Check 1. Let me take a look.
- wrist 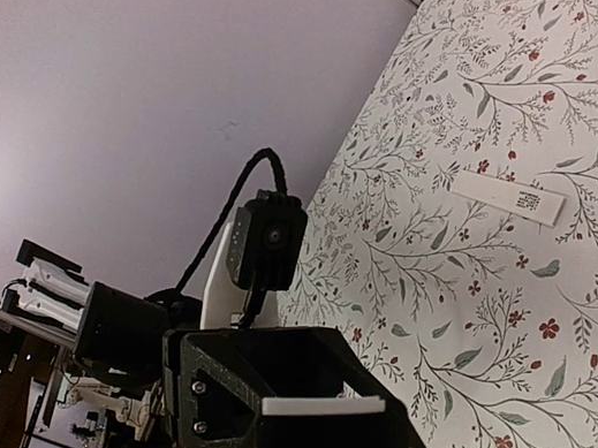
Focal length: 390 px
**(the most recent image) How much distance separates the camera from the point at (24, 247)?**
38.6 cm

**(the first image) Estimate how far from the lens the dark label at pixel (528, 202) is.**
31.1 cm

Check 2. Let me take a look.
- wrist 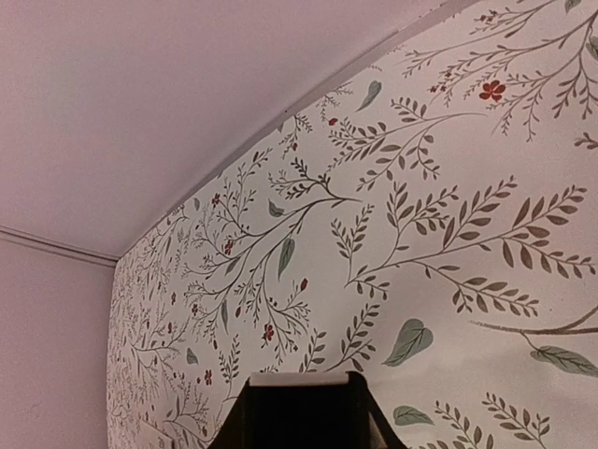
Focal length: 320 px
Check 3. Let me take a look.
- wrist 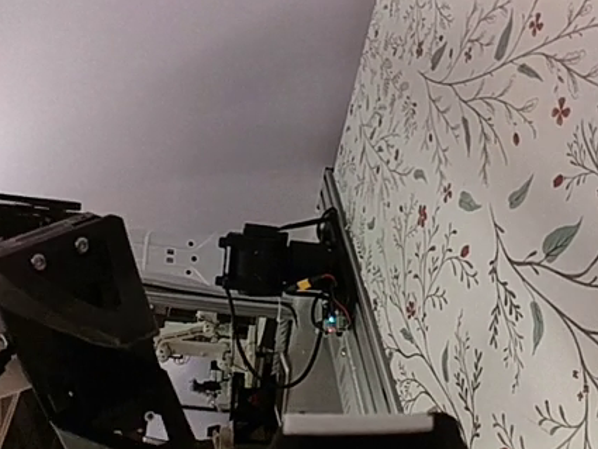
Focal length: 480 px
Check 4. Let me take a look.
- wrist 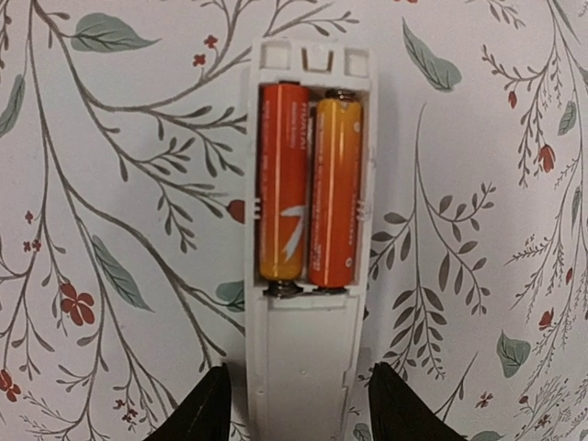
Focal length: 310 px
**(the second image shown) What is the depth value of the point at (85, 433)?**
58.5 cm

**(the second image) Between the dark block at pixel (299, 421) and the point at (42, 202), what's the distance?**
66.6 cm

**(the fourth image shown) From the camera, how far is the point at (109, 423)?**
9.4 cm

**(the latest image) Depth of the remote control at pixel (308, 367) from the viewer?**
7.8 cm

